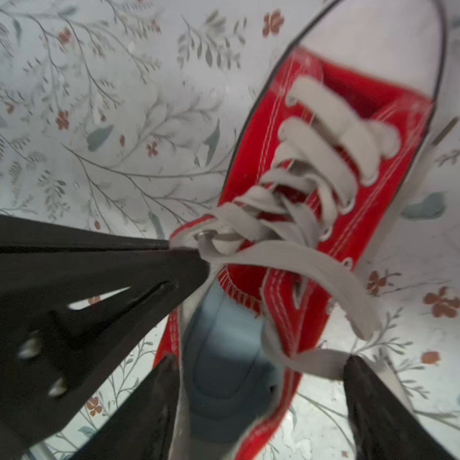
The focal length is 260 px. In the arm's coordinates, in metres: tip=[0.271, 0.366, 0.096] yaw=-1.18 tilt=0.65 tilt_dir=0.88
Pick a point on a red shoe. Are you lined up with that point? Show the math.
Red shoe: at (335, 131)
Going straight down, the gripper lands at: (302, 321)
Gap right in the image ~ 0.026 m
Gap up in the image ~ 0.092 m
Image right, in the arm's axes = (cos(yaw), sin(yaw)) = (cos(-1.18), sin(-1.18)) = (0.381, -0.925)
Image up, in the arm's axes = (-sin(yaw), cos(yaw)) = (0.925, 0.381)
Move = gap right * image right + gap up * image up = 0.026 * (0.381, -0.925) + 0.092 * (0.925, 0.381) = (0.095, 0.011) m
Target = tip + move = (0.271, 0.366) + (0.095, 0.011) = (0.366, 0.377) m
Distance to move = sqrt(0.095**2 + 0.011**2) = 0.096 m
Lined up (within 0.02 m)? 0.096 >= 0.02, so no
